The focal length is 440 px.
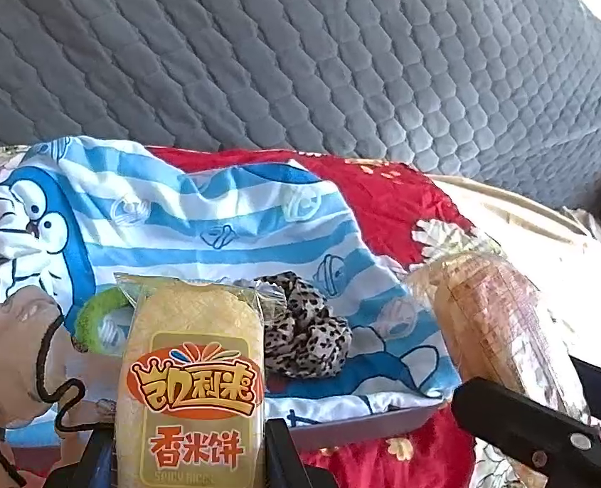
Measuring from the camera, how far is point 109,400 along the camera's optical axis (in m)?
0.102

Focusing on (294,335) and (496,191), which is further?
(496,191)

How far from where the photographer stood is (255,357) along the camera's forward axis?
11.5 cm

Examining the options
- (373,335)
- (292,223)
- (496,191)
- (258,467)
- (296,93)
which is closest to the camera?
(258,467)

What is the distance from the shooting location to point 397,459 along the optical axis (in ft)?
0.877

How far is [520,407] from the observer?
115mm

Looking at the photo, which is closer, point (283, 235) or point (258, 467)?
point (258, 467)

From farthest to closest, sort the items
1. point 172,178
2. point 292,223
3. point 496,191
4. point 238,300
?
point 496,191, point 292,223, point 172,178, point 238,300

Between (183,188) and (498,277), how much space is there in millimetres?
286

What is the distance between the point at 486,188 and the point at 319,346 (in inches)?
26.89

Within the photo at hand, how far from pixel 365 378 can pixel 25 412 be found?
0.248 metres

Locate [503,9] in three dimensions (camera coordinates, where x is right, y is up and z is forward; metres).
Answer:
(0.432, 0.477, 0.730)

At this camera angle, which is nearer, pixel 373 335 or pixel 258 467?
pixel 258 467

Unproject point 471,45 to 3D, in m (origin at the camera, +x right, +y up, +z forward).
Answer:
(0.339, 0.379, 0.732)

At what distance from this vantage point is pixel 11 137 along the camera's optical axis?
0.482 m

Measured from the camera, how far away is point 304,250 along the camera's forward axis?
40.4cm

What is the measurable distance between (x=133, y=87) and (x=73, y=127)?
0.317ft

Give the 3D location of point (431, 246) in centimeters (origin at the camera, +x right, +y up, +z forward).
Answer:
(14.9, 0.1, 48.6)

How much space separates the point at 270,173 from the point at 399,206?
21.7 centimetres

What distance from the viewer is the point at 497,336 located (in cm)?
13.1

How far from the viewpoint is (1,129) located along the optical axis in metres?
0.470

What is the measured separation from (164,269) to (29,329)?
0.823 feet

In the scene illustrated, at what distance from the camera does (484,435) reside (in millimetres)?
122
